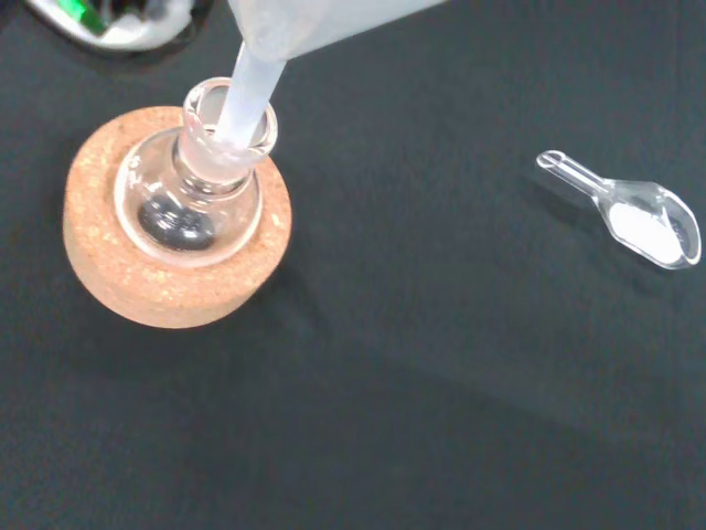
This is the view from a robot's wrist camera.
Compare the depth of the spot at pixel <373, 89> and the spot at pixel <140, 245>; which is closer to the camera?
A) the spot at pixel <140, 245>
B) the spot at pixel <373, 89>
A)
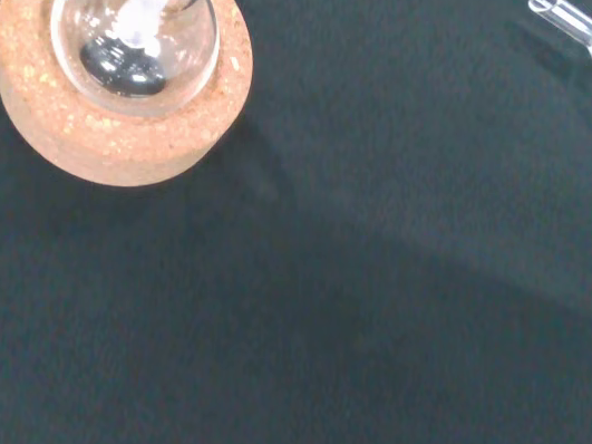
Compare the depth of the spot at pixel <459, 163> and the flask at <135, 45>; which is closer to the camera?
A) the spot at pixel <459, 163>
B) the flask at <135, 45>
B)
